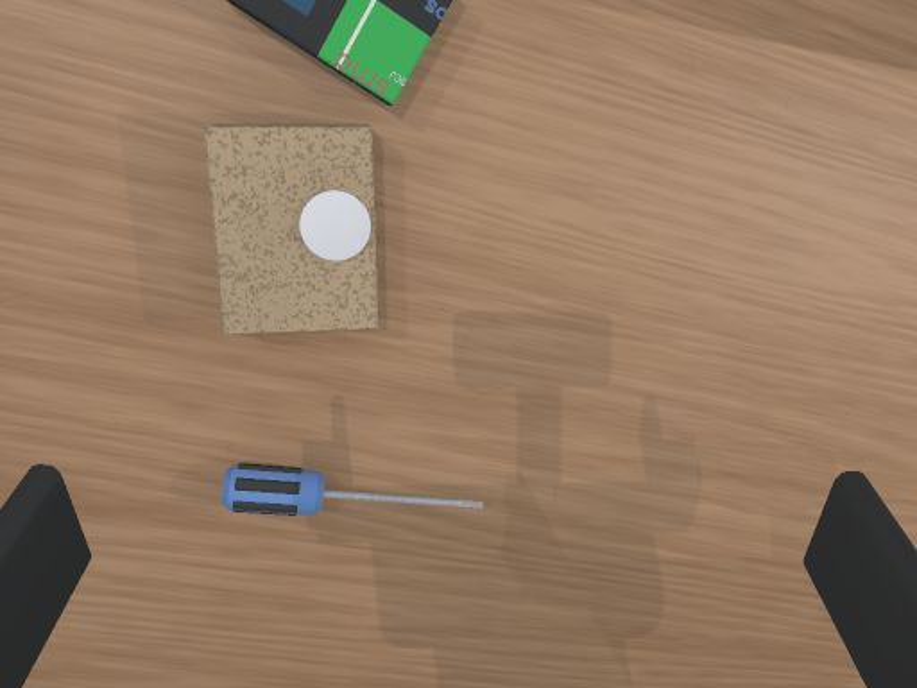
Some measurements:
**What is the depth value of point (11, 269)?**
Point (11, 269) sits about 27.1cm away.

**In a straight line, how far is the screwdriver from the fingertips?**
Something like 20.6cm.

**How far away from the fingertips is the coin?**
Something like 17.4cm.

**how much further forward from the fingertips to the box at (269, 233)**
16.5cm along the approach axis.

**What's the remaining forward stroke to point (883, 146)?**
23.5cm or so.

